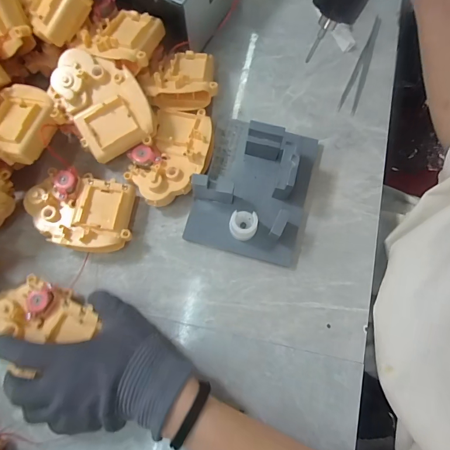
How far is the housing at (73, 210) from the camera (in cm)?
31.8
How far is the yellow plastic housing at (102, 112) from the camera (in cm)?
30.8
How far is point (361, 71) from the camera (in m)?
0.364
